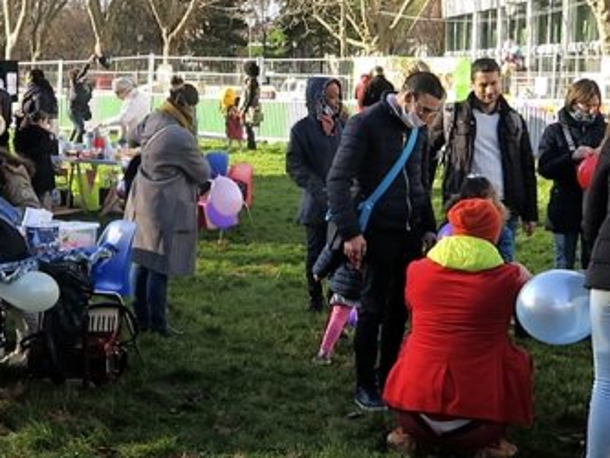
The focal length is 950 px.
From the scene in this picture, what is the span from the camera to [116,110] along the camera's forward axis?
21178 mm

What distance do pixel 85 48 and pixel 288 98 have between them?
37.3 meters

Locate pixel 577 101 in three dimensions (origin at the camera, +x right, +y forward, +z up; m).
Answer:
(1.74, 6.32, 0.82)

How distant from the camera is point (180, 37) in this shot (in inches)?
1400

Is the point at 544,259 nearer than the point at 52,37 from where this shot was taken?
Yes

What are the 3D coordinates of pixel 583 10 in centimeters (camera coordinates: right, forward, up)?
(1214, 4312, 964)

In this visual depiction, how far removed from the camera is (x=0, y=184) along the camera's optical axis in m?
4.93

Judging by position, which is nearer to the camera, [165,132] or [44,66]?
[165,132]

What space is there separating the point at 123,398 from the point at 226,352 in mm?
1118

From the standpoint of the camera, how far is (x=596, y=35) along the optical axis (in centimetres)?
4166

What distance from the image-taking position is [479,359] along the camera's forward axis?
415 centimetres

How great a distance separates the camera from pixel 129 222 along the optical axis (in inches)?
221

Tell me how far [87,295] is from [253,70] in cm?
1419

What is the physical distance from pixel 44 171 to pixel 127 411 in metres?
4.48

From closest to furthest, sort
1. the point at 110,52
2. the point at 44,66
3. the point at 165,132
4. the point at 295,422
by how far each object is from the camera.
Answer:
the point at 295,422 < the point at 165,132 < the point at 44,66 < the point at 110,52

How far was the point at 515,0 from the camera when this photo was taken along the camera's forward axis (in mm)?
46374

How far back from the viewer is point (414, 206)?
487 centimetres

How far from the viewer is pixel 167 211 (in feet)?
19.6

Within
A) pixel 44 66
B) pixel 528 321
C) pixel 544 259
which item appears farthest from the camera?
pixel 44 66

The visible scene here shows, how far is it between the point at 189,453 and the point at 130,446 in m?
0.28

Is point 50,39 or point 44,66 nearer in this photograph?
point 44,66

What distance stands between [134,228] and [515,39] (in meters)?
45.0

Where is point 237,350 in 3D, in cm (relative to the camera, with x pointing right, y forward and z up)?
(-43, 607, -77)
